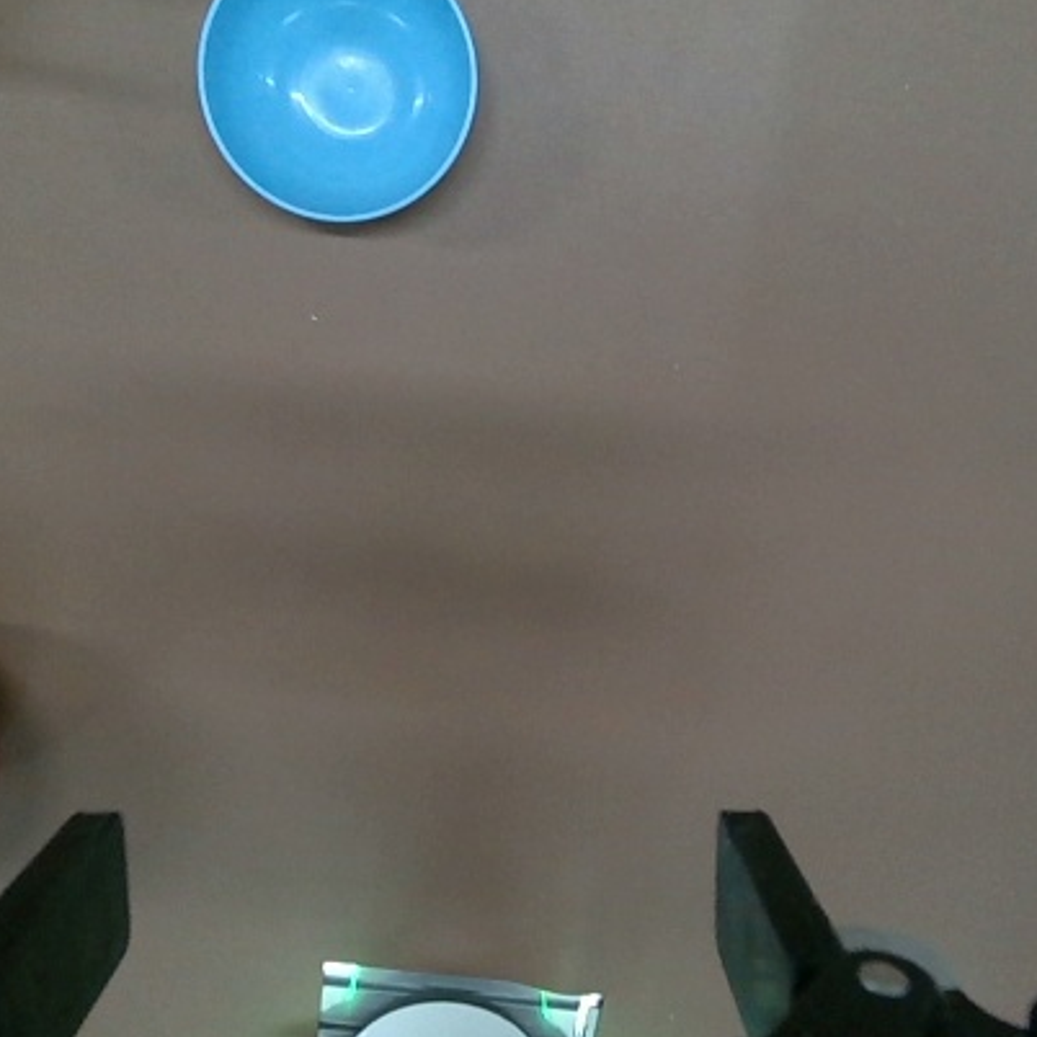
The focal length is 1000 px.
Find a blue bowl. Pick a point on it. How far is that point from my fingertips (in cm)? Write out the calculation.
Where the fingertips would meet: pixel (425, 832), depth ≈ 16.4 cm
Blue bowl: pixel (339, 76), depth ≈ 51.4 cm
Forward = object depth - fingertip depth = 51.4 - 16.4 = 35.0 cm
Right of the fingertips ≈ -6.6 cm
Down from the fingertips ≈ -25.7 cm
Straight-line distance = sqrt(forward^2 + right^2 + down^2) = sqrt(35.0^2 + (-6.6)^2 + (-25.7)^2) = 43.9 cm
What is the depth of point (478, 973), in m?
0.680
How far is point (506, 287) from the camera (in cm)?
55.6
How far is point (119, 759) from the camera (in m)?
0.633
